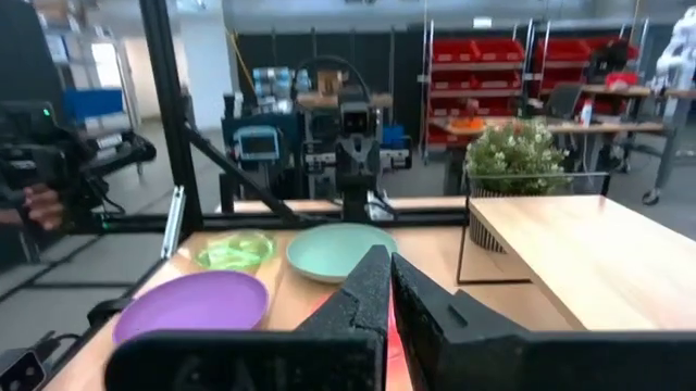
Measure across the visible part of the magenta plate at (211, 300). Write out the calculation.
Physical size: about 19.0 cm
Edges: (124, 311), (268, 296)
Apparent size = sqrt((268 - 124)^2 + (311 - 296)^2) = 145 px
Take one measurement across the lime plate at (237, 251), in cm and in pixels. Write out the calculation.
Physical size: about 14.0 cm
Edges: (202, 250), (274, 250)
Apparent size = 274 - 202 = 72 px
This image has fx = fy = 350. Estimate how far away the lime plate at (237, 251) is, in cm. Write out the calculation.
Distance = focal length * physical size / apparent size = 350 * 14.0 / 72 = 68.1 cm
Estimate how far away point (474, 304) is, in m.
0.068
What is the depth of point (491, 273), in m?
0.580
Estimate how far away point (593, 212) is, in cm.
43.8
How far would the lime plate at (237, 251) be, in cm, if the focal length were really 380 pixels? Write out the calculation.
Distance = focal length * physical size / apparent size = 380 * 14.0 / 72 = 73.9 cm
